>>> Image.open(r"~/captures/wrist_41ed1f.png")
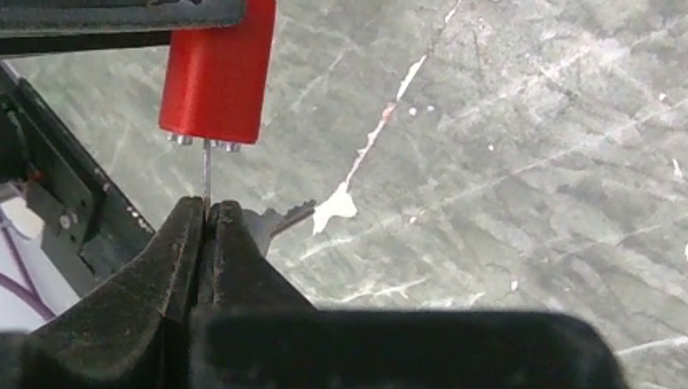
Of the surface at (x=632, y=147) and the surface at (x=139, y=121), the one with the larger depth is the surface at (x=139, y=121).
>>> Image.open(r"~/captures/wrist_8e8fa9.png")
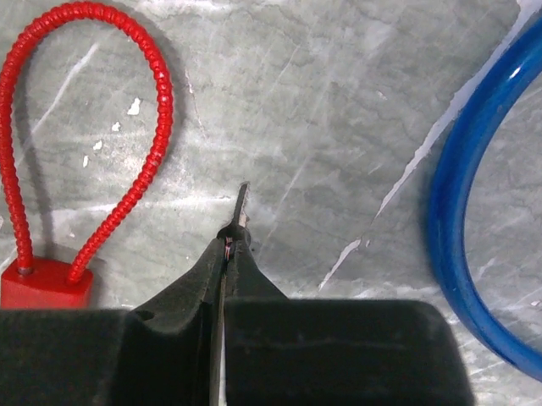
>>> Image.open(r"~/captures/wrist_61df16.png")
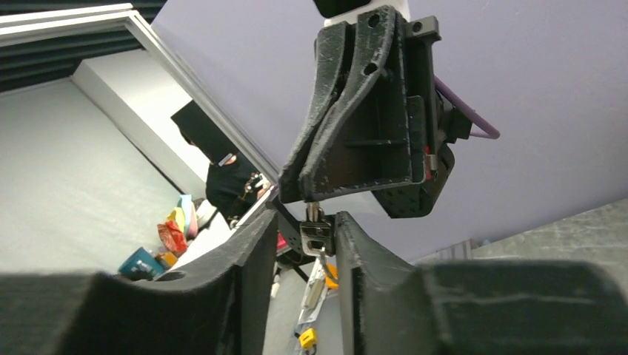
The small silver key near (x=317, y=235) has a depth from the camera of 145 mm.
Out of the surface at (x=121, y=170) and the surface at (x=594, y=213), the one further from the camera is the surface at (x=121, y=170).
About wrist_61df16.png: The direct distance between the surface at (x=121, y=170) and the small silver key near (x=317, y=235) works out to 3519 mm.
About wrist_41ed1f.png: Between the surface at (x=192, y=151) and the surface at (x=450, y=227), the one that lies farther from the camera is the surface at (x=192, y=151).
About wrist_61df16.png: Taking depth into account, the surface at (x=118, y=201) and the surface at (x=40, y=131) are 884 mm apart.
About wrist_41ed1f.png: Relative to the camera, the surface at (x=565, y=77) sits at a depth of 259 mm.
